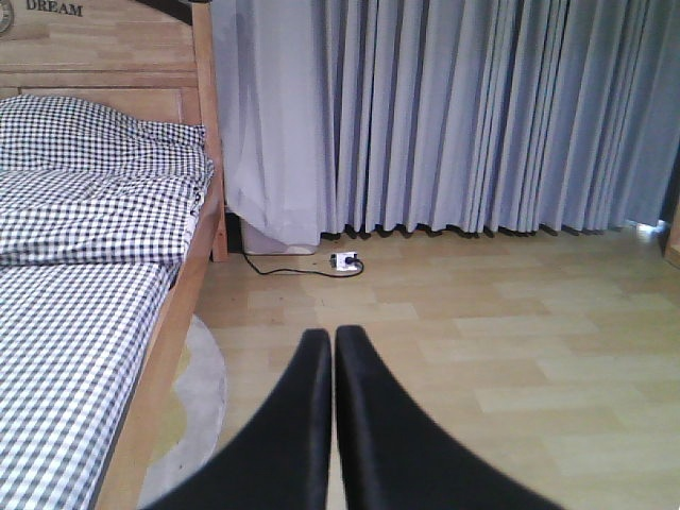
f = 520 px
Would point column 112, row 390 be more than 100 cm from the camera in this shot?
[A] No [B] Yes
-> A
